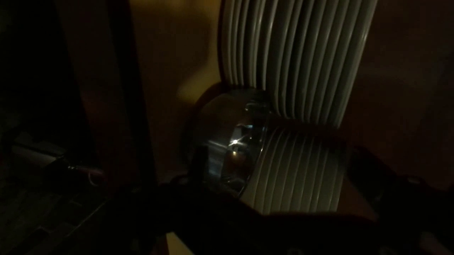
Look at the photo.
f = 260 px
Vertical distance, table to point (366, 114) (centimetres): 20.3
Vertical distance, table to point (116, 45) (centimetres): 0.0
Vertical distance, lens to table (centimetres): 10.9
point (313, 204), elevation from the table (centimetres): 13.4
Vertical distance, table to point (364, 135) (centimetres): 21.1
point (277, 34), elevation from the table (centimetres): 6.8
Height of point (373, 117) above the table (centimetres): 21.5
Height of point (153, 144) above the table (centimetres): 0.0
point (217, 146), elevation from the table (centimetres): 4.0
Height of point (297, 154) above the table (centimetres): 10.3
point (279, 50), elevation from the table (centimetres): 7.2
